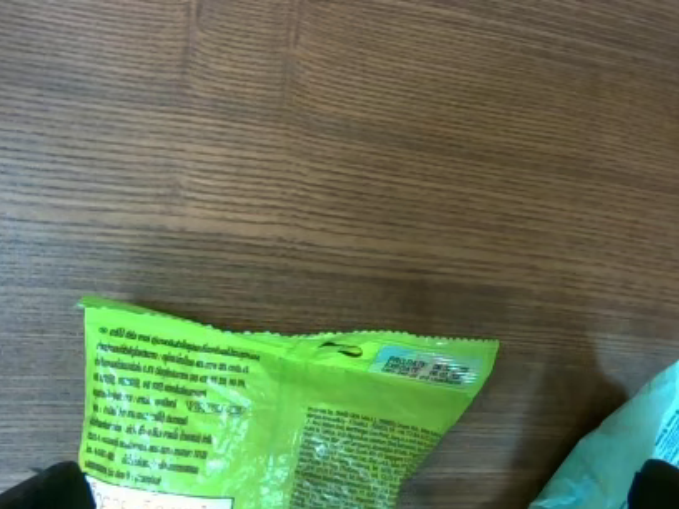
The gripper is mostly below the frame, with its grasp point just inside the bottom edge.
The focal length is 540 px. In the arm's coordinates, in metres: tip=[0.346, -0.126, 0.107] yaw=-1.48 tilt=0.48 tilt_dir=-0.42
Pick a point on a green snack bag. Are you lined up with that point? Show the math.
Green snack bag: pixel (260, 433)
Spot straight below the gripper: (295, 389)
Gap right in the picture ~ -0.012 m
Gap up in the picture ~ -0.014 m
Picture right, in the arm's axes = (cos(yaw), sin(yaw)) = (cos(-1.48), sin(-1.48)) = (0.091, -0.996)
Picture up, in the arm's axes = (-sin(yaw), cos(yaw)) = (0.996, 0.091)
Move = gap right * picture right + gap up * picture up = -0.012 * (0.091, -0.996) + (-0.014) * (0.996, 0.091) = (-0.015, 0.011) m
Goal = tip + move = (0.346, -0.126) + (-0.015, 0.011) = (0.331, -0.115) m
Distance to move = sqrt((-0.015)**2 + 0.011**2) = 0.019 m
Lined up (within 0.02 m)? 0.019 < 0.02, so yes
